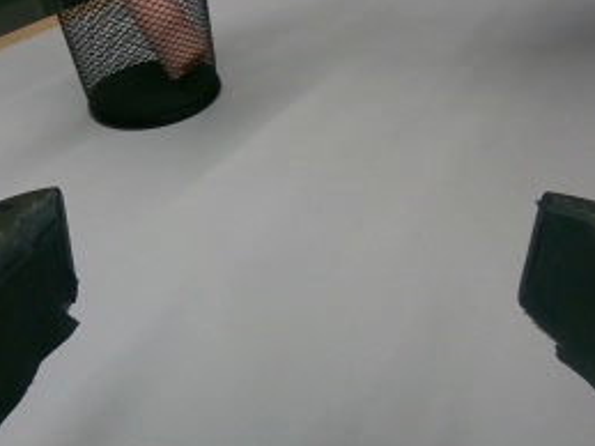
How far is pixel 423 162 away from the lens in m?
0.242

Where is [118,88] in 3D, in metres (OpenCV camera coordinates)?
(-0.101, -0.075, 0.274)

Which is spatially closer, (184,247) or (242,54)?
(184,247)

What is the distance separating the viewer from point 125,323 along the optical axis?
0.581 ft

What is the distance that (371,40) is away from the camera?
1.171 ft

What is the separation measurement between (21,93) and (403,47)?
265 mm

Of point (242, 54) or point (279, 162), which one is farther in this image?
point (242, 54)

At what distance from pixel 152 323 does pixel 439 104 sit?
0.646 ft

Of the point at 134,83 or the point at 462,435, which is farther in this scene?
the point at 134,83

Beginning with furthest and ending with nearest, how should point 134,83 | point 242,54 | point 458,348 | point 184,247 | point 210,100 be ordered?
1. point 242,54
2. point 210,100
3. point 134,83
4. point 184,247
5. point 458,348

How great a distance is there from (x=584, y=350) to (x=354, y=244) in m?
0.126

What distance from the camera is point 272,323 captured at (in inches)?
6.86

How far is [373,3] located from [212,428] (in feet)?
1.206

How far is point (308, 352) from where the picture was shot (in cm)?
16.4

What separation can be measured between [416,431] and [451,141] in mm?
156

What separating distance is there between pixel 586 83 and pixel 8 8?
1819 mm

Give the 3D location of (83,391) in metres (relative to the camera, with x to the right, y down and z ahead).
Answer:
(-0.070, 0.055, 0.156)

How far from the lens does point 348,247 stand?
0.659 feet

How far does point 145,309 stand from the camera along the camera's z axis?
182 mm

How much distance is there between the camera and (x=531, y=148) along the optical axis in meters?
0.246

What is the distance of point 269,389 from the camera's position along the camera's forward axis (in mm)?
154

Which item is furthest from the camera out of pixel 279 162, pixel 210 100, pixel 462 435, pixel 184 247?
pixel 210 100

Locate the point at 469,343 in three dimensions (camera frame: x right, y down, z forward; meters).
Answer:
(0.055, 0.039, 0.164)
